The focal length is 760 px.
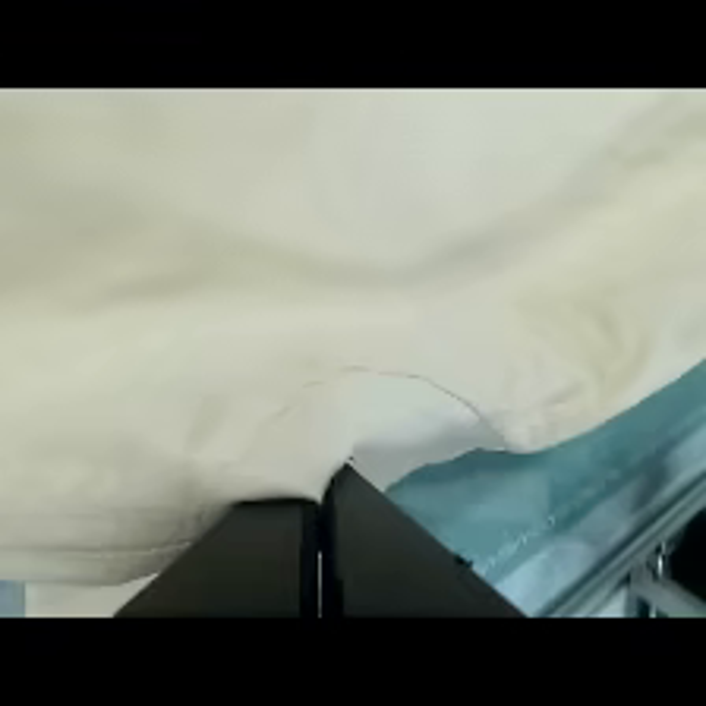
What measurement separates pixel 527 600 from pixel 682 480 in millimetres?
229

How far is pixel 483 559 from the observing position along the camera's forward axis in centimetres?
44.7

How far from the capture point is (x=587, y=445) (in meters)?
0.509

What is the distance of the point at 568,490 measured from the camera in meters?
0.503

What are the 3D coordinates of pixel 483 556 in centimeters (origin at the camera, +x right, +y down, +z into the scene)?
(9.1, 11.3, 44.6)

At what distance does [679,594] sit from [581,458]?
17.0cm

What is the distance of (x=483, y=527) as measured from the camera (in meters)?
0.440

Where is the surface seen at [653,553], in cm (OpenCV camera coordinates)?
(25.3, 14.6, 58.9)

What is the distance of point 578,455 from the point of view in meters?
0.502

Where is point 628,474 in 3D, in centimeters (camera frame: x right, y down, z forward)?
(22.3, 8.1, 56.4)

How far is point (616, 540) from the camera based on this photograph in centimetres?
57.0

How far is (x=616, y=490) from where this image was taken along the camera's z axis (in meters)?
0.555

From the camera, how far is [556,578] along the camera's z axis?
0.519 meters

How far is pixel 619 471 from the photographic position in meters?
0.552
